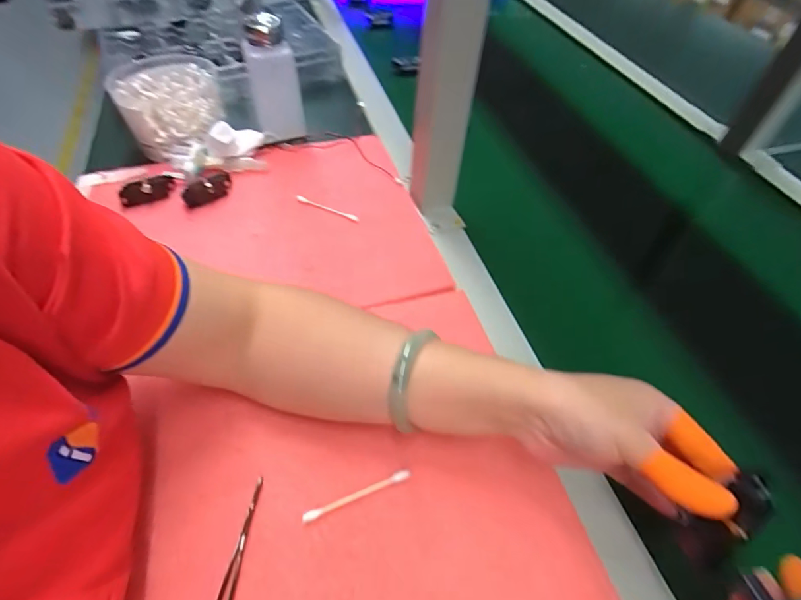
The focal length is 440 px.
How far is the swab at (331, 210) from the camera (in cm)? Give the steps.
Edges: (295, 197), (358, 220)
Physical size ≈ 7.1 cm
Size in pixels = √((358 − 295)² + (220 − 197)²) = 67 px
Distance = focal length × physical size / size in pixels = 440 × 7.1 / 67 = 46.6 cm
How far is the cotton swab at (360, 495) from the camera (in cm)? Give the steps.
Edges: (301, 520), (410, 472)
Physical size ≈ 7.8 cm
Size in pixels = √((410 − 301)² + (520 − 472)²) = 119 px
Distance = focal length × physical size / size in pixels = 440 × 7.8 / 119 = 28.8 cm
